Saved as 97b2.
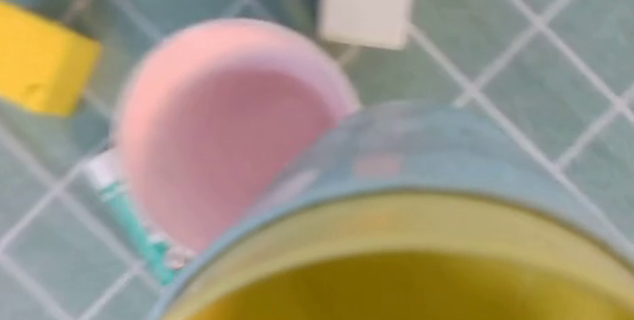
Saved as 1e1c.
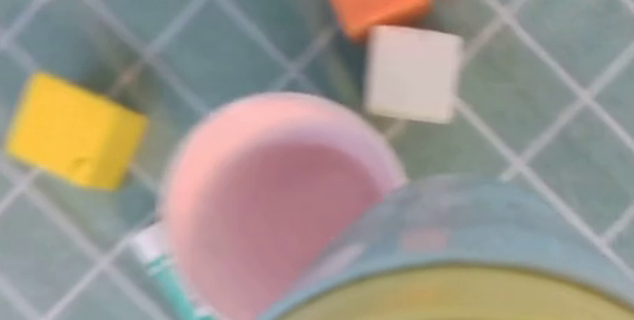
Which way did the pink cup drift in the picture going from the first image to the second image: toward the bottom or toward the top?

toward the bottom

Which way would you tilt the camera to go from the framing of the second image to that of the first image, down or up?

down

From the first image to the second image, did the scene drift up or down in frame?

down

